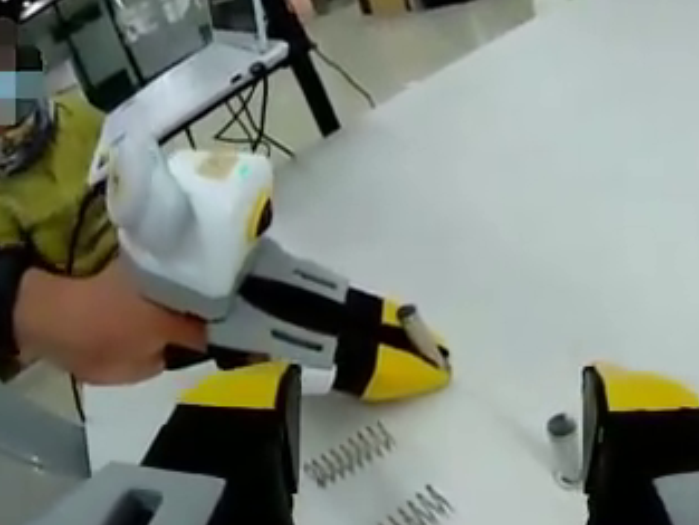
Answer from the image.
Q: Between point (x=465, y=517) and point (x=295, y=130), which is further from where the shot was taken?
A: Point (x=295, y=130)
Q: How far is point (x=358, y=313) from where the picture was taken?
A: 10.5 in
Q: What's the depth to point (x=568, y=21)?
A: 25.8 in
